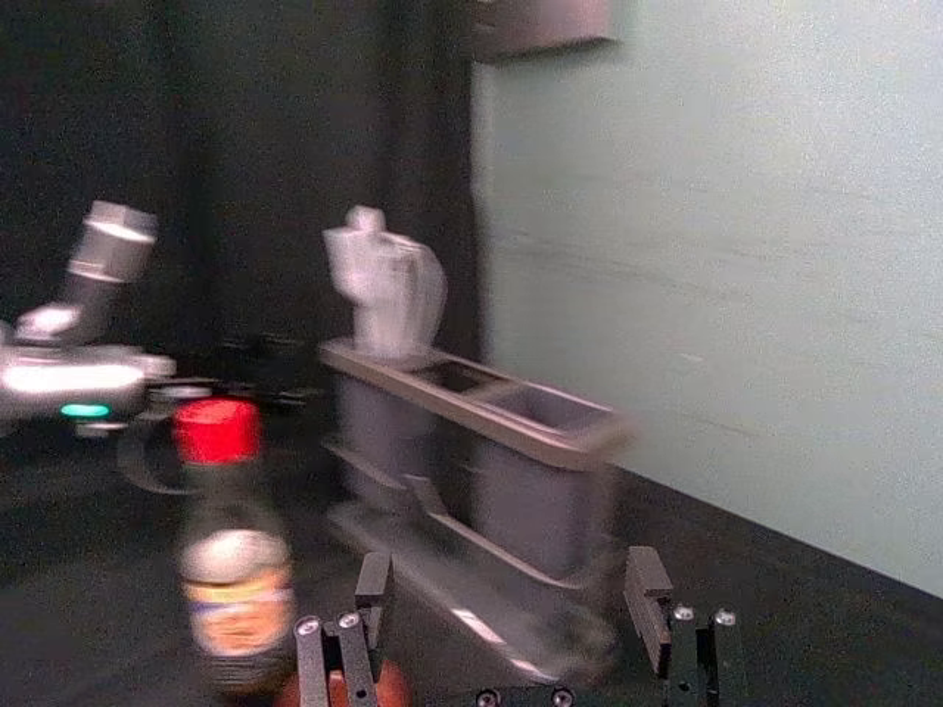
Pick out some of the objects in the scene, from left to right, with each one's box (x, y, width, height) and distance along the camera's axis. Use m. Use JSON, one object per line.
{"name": "red round object", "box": [174, 398, 87, 66], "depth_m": 0.274}
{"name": "sauce bottle with red cap", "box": [174, 399, 121, 298], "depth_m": 0.296}
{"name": "gray plastic utensil holder", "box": [321, 340, 308, 237], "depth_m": 0.316}

